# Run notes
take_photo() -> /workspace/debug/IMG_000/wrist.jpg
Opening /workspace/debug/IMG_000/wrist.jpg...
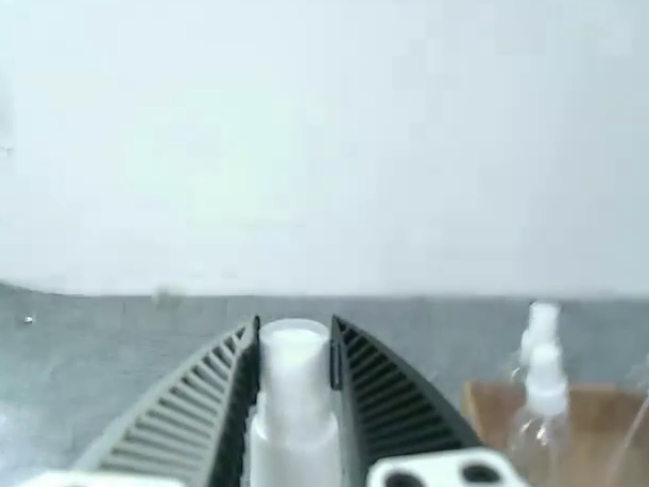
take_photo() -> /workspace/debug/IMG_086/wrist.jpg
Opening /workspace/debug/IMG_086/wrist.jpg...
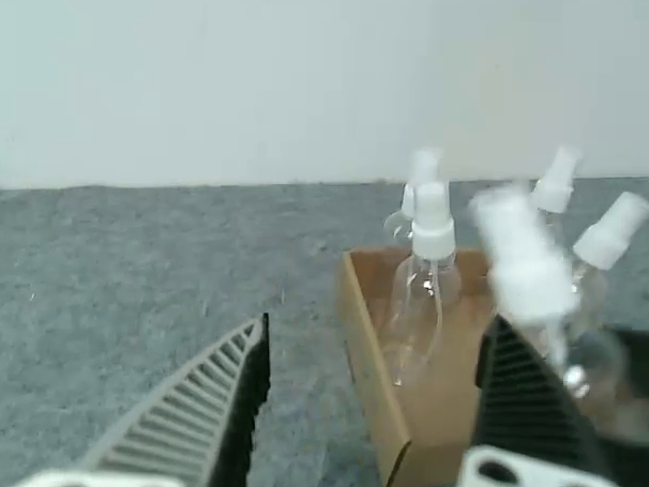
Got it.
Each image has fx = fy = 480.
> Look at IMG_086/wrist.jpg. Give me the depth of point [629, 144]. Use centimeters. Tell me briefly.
The distance from the camera to point [629, 144] is 57.1 centimetres.
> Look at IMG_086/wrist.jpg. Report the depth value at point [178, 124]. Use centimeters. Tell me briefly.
Point [178, 124] sits 48.5 centimetres from the camera.
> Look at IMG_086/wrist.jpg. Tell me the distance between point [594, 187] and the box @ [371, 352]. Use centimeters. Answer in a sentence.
The estimated distance from the box @ [371, 352] to point [594, 187] is 41.8 centimetres.
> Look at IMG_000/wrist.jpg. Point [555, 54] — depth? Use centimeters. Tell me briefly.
The camera sees point [555, 54] at a depth of 43.8 centimetres.
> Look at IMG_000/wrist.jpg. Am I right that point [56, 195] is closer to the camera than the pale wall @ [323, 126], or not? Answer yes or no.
no
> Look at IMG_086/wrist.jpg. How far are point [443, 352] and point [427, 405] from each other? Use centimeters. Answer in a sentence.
Point [427, 405] lies at a distance from point [443, 352] of about 4.5 centimetres.
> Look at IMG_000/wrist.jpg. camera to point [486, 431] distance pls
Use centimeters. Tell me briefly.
The distance from the camera to point [486, 431] is 37.1 centimetres.
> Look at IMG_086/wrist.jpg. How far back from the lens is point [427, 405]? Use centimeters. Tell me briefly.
The depth at point [427, 405] is 29.8 centimetres.
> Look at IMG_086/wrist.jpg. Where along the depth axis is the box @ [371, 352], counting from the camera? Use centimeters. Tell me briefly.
The box @ [371, 352] lies at roughly 26.7 centimetres from the camera.
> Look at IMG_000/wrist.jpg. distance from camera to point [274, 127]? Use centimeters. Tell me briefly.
In camera coordinates, point [274, 127] has a depth of 50.7 centimetres.
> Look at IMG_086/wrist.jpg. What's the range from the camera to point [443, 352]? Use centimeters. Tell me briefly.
Judging by eye, point [443, 352] is 33.1 centimetres from the camera.
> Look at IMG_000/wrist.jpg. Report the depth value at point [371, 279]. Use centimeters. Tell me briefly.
In camera coordinates, point [371, 279] has a depth of 59.7 centimetres.
